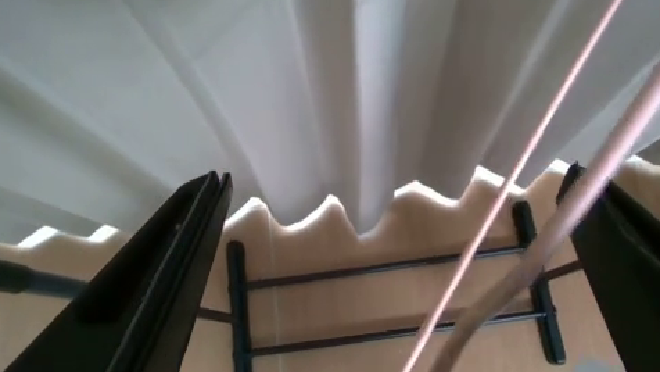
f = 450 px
| true distance point 293,203 to point 262,317 (cm) | 30.6 |
| depth of point 28,215 (cm) | 106.3 |
| camera range to point 241,347 (cm) | 108.6 |
| estimated depth of point 293,203 (cm) | 106.6 |
| point 38,321 to point 241,347 straight line (cm) | 54.0 |
| sensor-to-point 18,322 distance (cm) | 118.2 |
